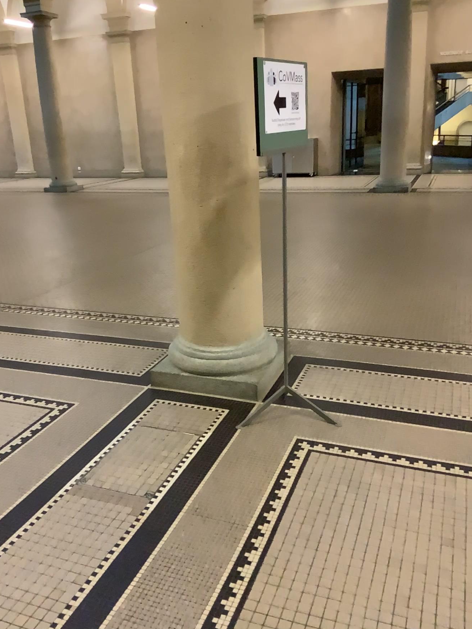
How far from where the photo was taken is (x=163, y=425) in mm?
3133

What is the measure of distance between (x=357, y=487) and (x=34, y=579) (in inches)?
53.7

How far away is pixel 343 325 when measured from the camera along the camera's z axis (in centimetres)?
442

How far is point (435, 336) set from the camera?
418 cm

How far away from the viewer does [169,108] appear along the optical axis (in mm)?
3112

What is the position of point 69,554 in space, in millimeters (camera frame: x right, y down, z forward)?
(-641, 926, 2210)

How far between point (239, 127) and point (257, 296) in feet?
3.35

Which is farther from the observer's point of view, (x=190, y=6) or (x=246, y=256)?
(x=246, y=256)

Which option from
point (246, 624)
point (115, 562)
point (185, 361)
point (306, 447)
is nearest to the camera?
point (246, 624)

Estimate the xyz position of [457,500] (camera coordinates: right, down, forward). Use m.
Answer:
(0.93, 0.79, 2.41)

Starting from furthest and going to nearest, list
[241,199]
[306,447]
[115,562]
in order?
[241,199] → [306,447] → [115,562]

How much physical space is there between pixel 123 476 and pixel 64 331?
216 cm

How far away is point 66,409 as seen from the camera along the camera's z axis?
3.36m

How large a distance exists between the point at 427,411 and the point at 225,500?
1292 millimetres

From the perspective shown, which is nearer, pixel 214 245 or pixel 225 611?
pixel 225 611

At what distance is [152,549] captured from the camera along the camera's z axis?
2225mm

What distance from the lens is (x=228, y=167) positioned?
318cm

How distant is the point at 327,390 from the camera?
344 centimetres

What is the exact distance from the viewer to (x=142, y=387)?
361cm

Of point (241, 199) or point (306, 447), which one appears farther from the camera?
point (241, 199)

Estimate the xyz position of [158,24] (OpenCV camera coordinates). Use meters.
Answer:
(-0.40, -1.50, 2.96)

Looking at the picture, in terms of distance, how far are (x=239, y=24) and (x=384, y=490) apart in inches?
96.0

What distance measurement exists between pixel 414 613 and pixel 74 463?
5.51 feet
